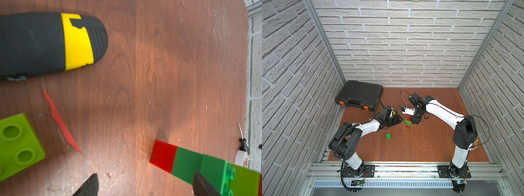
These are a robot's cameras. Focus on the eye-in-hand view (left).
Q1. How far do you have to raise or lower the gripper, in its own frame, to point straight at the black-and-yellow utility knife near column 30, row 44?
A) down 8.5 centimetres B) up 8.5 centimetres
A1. B

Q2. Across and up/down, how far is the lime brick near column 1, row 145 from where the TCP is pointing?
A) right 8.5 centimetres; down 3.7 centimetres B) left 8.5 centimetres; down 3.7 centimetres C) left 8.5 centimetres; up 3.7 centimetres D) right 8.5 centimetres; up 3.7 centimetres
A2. C

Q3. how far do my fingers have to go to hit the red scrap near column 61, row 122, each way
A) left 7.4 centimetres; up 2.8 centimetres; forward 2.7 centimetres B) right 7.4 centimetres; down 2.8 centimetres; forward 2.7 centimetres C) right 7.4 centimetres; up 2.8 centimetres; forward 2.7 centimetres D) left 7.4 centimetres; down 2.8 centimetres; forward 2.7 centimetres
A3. A

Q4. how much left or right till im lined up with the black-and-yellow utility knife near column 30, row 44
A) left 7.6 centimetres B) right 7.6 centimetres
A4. A

